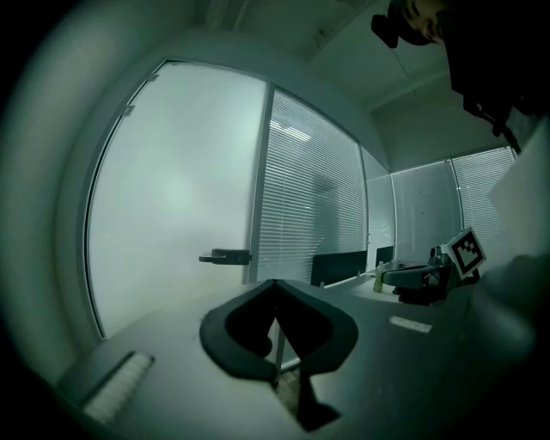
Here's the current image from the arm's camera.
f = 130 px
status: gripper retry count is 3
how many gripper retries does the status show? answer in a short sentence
the status shows 3 gripper retries.

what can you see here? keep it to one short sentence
there's a frosted door with a dark handle, windows with blinds, a desk with dark screens behind it, a black and white square marker, a black gripper and part of a person.

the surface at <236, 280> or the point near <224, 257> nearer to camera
point near <224, 257>

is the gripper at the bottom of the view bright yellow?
no, it's black

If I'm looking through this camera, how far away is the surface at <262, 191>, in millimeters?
716

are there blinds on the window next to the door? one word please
yes

